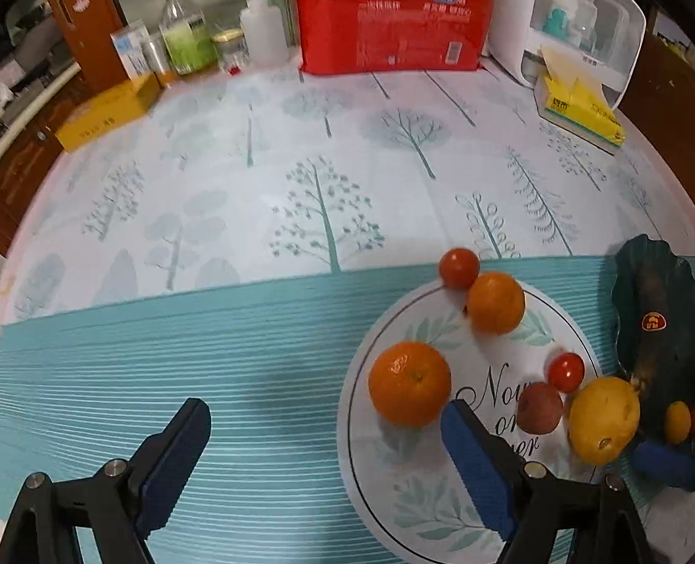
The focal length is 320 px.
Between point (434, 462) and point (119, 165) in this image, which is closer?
point (434, 462)

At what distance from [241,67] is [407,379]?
52.3cm

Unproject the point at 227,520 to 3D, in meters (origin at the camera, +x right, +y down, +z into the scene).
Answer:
(-0.069, 0.140, 0.139)

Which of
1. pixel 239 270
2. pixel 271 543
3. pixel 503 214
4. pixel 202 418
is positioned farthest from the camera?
pixel 503 214

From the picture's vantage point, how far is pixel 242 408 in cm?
17.5

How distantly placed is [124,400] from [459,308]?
0.805 feet

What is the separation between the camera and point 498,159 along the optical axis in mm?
287

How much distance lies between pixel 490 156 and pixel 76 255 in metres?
0.439

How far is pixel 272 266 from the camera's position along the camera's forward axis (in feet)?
0.734

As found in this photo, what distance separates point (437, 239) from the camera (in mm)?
235

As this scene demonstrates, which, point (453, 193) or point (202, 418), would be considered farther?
point (453, 193)

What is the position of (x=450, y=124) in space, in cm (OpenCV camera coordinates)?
(11.8, -17.9, 31.6)

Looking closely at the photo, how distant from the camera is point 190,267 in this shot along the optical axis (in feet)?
0.739

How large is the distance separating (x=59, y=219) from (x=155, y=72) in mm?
311

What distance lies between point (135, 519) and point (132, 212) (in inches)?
11.93

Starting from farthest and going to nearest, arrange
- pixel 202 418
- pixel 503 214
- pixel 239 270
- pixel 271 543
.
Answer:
pixel 503 214 → pixel 239 270 → pixel 271 543 → pixel 202 418

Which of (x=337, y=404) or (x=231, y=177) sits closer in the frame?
(x=337, y=404)

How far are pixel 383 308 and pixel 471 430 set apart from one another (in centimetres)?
12.5

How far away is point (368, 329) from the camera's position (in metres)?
0.200

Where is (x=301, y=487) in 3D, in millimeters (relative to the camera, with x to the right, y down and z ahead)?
(-24, 116, 152)

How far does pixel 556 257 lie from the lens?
0.749 feet

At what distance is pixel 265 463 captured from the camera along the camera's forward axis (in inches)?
6.23

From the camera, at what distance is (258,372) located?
0.186 metres
